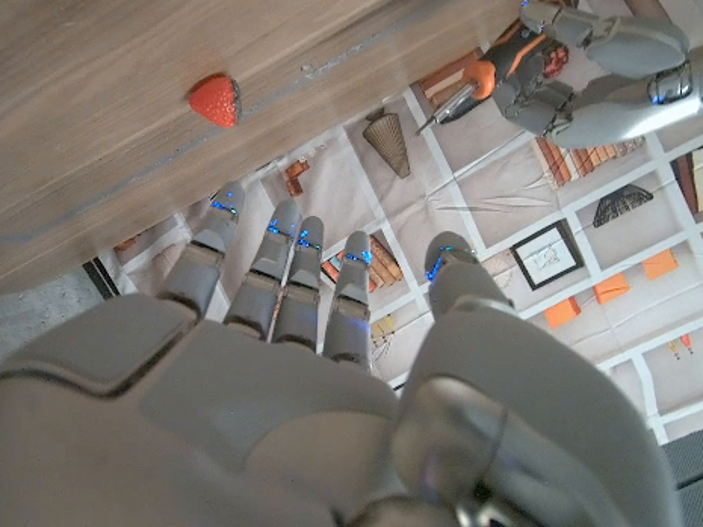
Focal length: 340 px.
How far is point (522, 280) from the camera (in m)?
0.677
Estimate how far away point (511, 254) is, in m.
0.674
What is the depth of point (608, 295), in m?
0.669
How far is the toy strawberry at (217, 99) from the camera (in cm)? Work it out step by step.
Real size ≈ 4.3 cm
Endpoints: (206, 119), (231, 77)
Size in pixels = √((231 - 206)² + (119 - 77)²) = 49 px
Distance from the camera = focal length · real size / size in pixels = 340 · 4.3 / 49 = 29.8 cm
